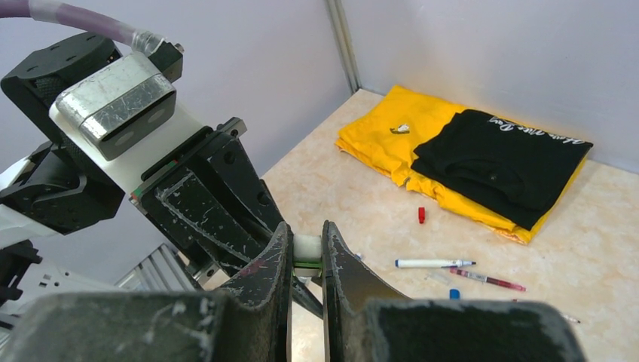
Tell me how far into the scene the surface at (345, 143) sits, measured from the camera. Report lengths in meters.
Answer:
Around 0.834 meters
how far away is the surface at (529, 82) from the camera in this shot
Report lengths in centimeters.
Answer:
Around 64.6 centimeters
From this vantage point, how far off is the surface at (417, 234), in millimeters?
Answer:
Around 645 millimeters
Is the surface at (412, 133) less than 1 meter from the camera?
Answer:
Yes
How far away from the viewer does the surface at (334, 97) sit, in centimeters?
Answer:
Around 102.6 centimeters
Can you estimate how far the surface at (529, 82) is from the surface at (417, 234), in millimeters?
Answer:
Around 378 millimeters
